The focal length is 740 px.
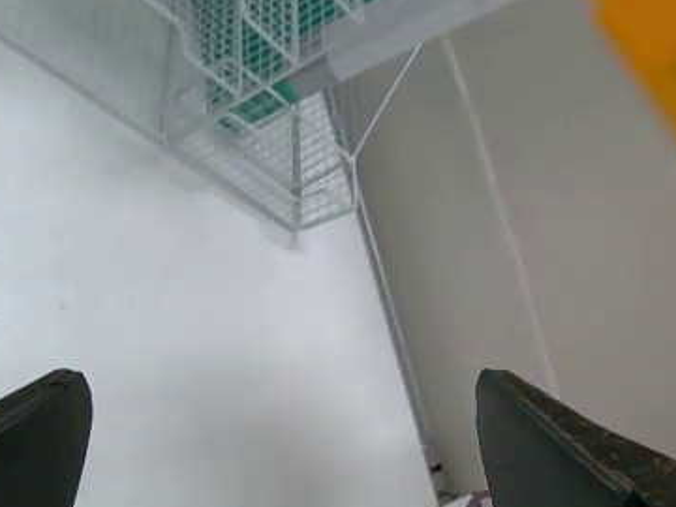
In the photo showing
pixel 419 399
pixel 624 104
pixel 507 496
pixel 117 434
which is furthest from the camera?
pixel 419 399

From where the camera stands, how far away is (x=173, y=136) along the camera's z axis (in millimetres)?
650

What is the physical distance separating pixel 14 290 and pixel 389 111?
2.020ft

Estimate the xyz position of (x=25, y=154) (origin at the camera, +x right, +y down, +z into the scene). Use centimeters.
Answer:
(-21.8, -6.9, 50.9)

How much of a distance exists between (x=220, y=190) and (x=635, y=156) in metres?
0.447

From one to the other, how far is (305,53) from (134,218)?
8.75 inches

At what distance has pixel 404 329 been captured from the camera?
93.5 centimetres

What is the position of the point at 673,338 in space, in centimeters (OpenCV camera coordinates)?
(35.0, 9.0, 77.3)

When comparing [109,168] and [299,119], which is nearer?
[109,168]

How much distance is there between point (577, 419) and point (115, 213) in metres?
0.499

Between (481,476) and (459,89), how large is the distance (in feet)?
1.548

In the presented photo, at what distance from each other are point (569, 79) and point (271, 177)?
0.362m

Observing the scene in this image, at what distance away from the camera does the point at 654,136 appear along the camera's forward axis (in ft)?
2.619

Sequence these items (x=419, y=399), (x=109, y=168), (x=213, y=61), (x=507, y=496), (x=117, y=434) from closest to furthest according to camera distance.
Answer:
(x=507, y=496) < (x=117, y=434) < (x=109, y=168) < (x=213, y=61) < (x=419, y=399)

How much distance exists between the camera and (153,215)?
0.595 metres

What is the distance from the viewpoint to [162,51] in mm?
684

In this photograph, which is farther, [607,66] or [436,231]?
[436,231]

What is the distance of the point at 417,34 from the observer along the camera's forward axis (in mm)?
640

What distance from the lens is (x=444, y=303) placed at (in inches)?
35.99

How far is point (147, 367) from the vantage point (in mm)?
530

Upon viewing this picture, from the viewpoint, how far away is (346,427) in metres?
0.714

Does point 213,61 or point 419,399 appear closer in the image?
point 213,61

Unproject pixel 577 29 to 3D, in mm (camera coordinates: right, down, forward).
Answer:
(268, -251, 851)
